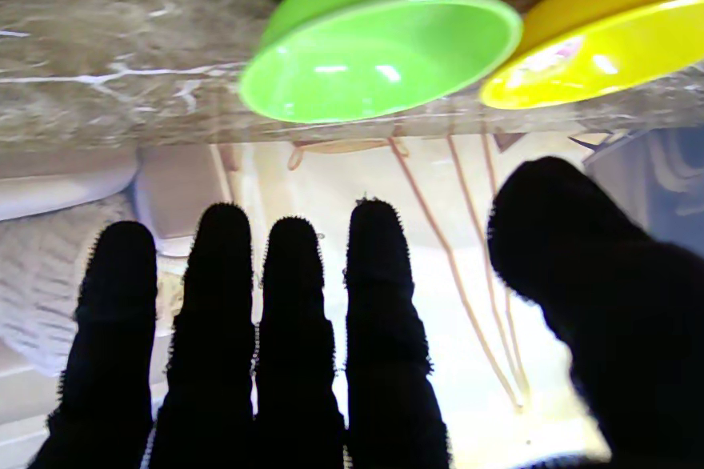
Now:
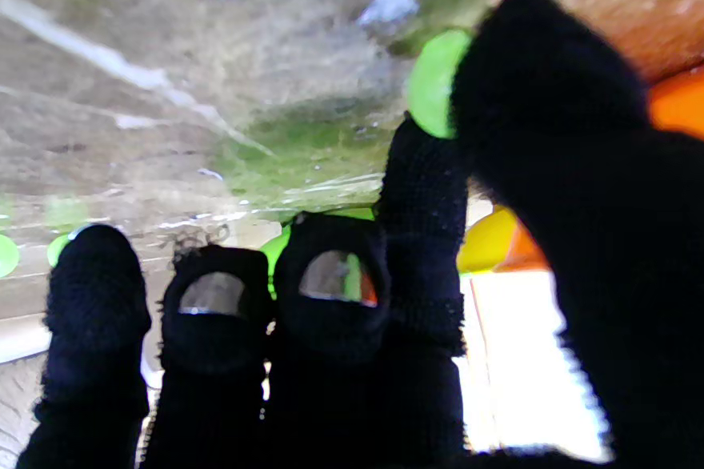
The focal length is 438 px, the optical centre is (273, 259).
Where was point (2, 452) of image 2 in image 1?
[7, 304]
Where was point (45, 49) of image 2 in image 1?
out of view
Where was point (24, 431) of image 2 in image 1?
[29, 287]
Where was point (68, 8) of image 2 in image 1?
out of view
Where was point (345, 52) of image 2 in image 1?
out of view
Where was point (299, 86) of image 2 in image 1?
out of view
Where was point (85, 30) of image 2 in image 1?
out of view
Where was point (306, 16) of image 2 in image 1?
out of view
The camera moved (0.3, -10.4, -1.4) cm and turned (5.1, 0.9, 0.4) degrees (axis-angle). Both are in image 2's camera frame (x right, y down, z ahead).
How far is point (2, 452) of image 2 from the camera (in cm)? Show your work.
Match in image 1: (7, 304)
Lens distortion: small
Without the rotation = (7, 304) rotated by (-5.1, -0.9, -0.4) degrees = (-6, 346)
Parallax in y = 346 - 452 = -106 px
Pixels from centre = 346 - 259 = 87 px
Depth = (focal length * move down - pixels from centre * move ahead) / parallax = (438 * (-10.4) - 87 * (-1.4)) / (-106) = (-4555.2 - (-121.8)) / (-106) = -4433.4 / (-106) = 41.8 cm
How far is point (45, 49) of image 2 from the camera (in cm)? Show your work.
Match in image 1: out of view, so can't triangulate
Depth by eye: about 7.0 cm
